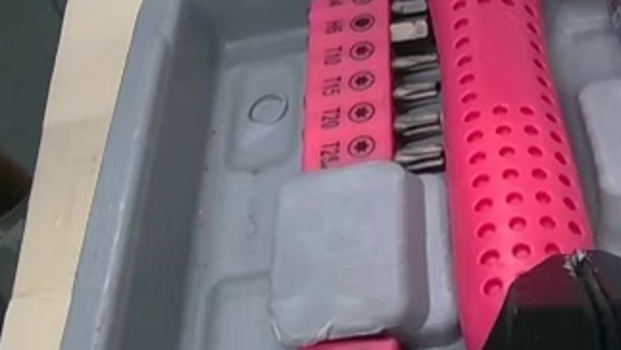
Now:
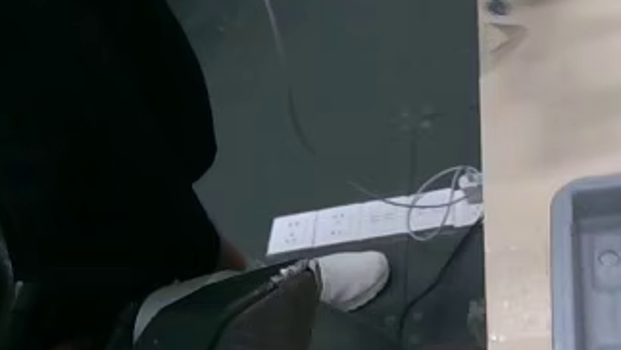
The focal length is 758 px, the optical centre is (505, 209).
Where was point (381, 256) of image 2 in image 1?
hidden
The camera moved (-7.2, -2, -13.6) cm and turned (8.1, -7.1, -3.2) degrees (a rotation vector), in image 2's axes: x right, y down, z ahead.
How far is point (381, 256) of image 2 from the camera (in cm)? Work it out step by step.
Match in image 1: hidden, so can't triangulate
Estimated depth ≈ 117.7 cm
